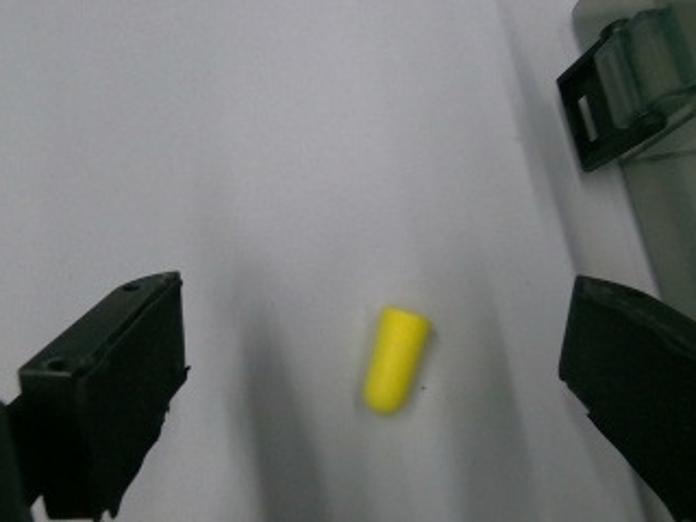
Quick check: width of the little yellow plug? (Unit: centimeters)
Around 1.1 cm
Please estimate the real-world length of the little yellow plug, taking its longest visible dimension. (Unit: centimeters)
Around 2.4 cm
Depth of the little yellow plug from the viewer? (Unit: centimeters)
Around 10.9 cm
